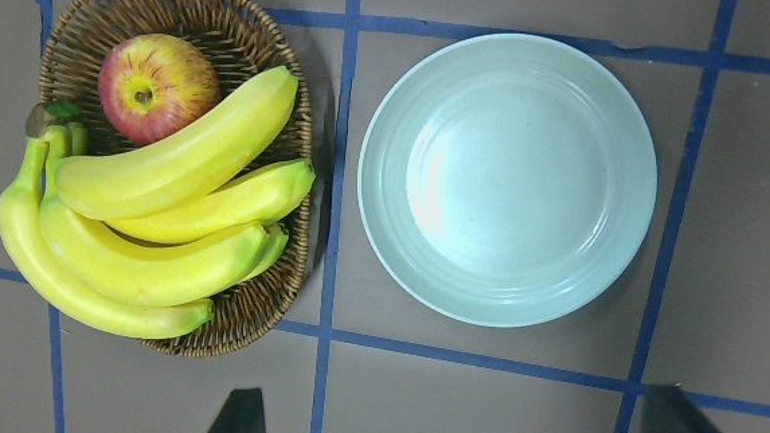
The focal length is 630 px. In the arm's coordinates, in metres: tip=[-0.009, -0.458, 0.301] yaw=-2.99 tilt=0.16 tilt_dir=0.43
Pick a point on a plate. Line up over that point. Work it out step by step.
Plate: at (508, 164)
Where the gripper would land: (496, 198)
Gap right in the picture ≈ 0.008 m
Gap up in the picture ≈ 0.023 m
Picture right, in the arm's axes = (cos(yaw), sin(yaw)) = (cos(-2.99), sin(-2.99)) = (-0.989, -0.151)
Picture up, in the arm's axes = (-sin(yaw), cos(yaw)) = (0.151, -0.989)
Move = gap right · picture right + gap up · picture up = 0.008 · (-0.989, -0.151) + 0.023 · (0.151, -0.989) = (-0.004, -0.024) m
New position = tip + move = (-0.009, -0.458) + (-0.004, -0.024) = (-0.013, -0.482) m
Distance to move = √((-0.004)² + (-0.024)²) = 0.024 m
Already lined up (within 0.02 m)? 0.024 ≥ 0.02, so no
